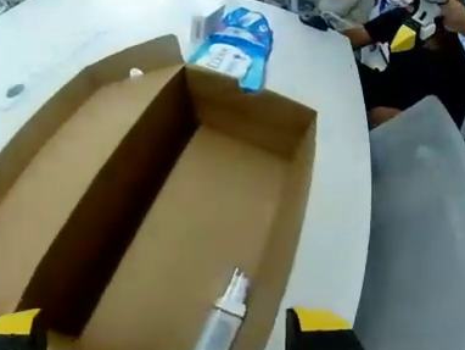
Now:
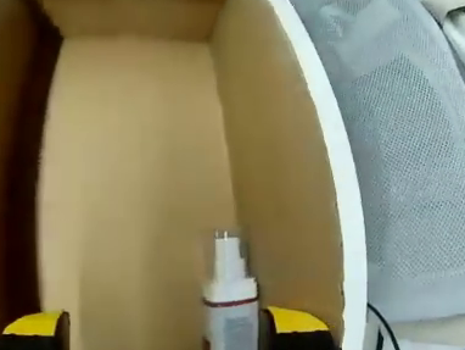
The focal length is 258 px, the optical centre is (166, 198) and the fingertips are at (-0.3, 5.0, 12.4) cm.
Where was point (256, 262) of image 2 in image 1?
[251, 299]
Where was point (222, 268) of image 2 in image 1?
[230, 291]
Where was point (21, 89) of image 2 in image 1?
[164, 147]
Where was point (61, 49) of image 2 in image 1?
[196, 131]
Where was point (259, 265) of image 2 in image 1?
[252, 301]
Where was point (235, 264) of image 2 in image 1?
[239, 293]
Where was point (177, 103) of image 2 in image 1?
[250, 192]
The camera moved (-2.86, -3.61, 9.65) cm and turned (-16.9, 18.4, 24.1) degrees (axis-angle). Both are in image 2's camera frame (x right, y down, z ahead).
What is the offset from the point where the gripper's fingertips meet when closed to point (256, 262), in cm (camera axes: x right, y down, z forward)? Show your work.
Match in image 1: (251, 299)
Lens distortion: too large to triangulate
Depth ≈ 13.4 cm
Right of the camera ≈ 5.0 cm
Down from the camera ≈ 3.5 cm
Offset = (right, down, depth) − fingertips = (5.0, 3.5, 13.4) − (-0.3, 5.0, 12.4) = (5.3, -1.5, 1.0) cm
If I closed now, would that point be between the fingertips? no
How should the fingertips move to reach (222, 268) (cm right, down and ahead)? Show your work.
Match in image 1: (230, 291)
Lens distortion: small
Without the rotation = (230, 291) rotated by (16.9, -18.4, -24.1) degrees = (161, 196)
Shift in y = 196 − 268 = -72 px
Pixels from centre = 196 − 198 = -2 px
Depth = (focal length × move down − pixels from centre × move ahead) ÷ shift = (258 × (-3.61) − (-2) × 9.65) ÷ (-72) = (-931.38 − (-19.3)) ÷ (-72) = -912.08 ÷ (-72) = 12.7 cm
Right of the camera ≈ 2.9 cm
Down from the camera ≈ 3.6 cm
Offset = (right, down, depth) − fingertips = (2.9, 3.6, 12.7) − (-0.3, 5.0, 12.4) = (3.2, -1.4, 0.3) cm
If I closed now, would that point be between the fingertips? maybe
